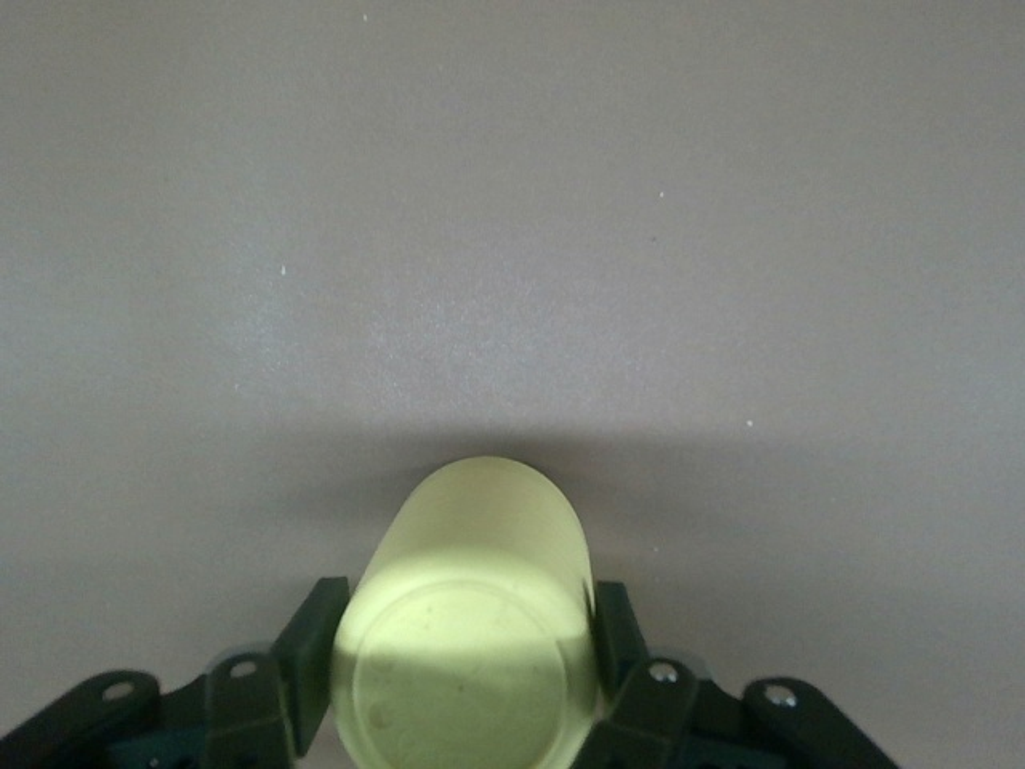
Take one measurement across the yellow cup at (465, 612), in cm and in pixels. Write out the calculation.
Physical size ≈ 5.2 cm
Endpoints: (346, 612), (590, 612)
Size in pixels = 590 - 346 = 244 px
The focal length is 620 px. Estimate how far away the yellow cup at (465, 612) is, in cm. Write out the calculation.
Distance from the camera = focal length · physical size / size in pixels = 620 · 5.2 / 244 = 13.2 cm
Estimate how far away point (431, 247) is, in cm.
21.0
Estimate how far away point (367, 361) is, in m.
0.209
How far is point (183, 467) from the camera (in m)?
0.208
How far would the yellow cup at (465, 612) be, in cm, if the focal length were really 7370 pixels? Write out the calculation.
Distance from the camera = focal length · physical size / size in pixels = 7370 · 5.2 / 244 = 157.1 cm
